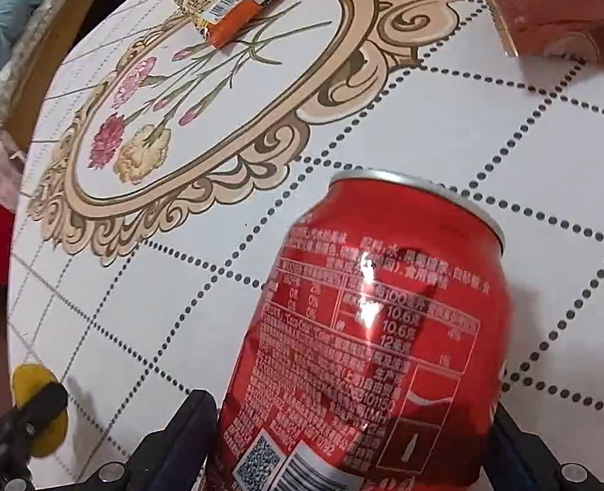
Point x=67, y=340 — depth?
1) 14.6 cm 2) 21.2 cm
2) 21.2 cm
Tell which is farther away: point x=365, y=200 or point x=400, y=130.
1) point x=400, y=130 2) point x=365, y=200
1) point x=400, y=130
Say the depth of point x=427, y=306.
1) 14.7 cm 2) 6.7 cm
2) 6.7 cm
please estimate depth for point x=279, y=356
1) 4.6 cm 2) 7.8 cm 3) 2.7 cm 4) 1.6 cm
2) 7.8 cm
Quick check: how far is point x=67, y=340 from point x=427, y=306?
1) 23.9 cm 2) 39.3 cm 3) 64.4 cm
1) 23.9 cm
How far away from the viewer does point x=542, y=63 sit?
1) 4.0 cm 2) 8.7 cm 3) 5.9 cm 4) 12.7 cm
4) 12.7 cm
